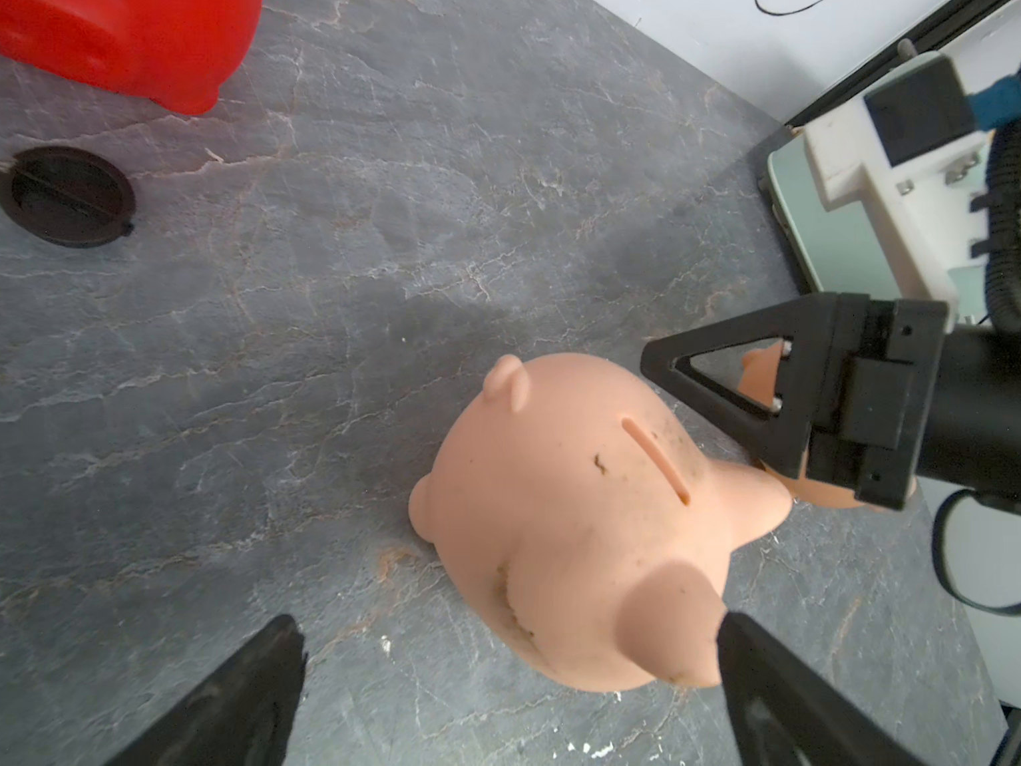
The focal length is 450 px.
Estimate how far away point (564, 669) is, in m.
0.134
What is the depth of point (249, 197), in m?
0.195
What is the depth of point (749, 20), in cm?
51.5
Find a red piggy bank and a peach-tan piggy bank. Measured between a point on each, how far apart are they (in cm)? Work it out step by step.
Red piggy bank: at (146, 32), depth ≈ 13.6 cm
Peach-tan piggy bank: at (581, 518), depth ≈ 12.7 cm
Difference in the image plane ≈ 18.9 cm
Depth difference = 13.6 − 12.7 = 0.9 cm
Distance = √(difference in the image plane² + depth difference²) = √(18.9² + 0.9²) = 18.9 cm
